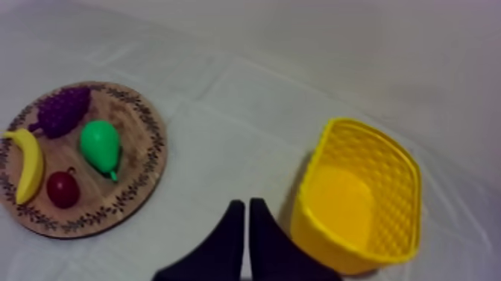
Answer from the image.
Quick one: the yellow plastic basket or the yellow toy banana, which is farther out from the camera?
yellow plastic basket
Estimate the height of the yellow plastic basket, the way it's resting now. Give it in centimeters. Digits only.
10.9
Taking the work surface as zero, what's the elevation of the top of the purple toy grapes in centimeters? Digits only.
4.4
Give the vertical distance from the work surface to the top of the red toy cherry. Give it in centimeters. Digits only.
4.1
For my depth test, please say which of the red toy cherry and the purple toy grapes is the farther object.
purple toy grapes
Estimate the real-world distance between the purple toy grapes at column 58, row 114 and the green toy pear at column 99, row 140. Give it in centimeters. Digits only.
10.9
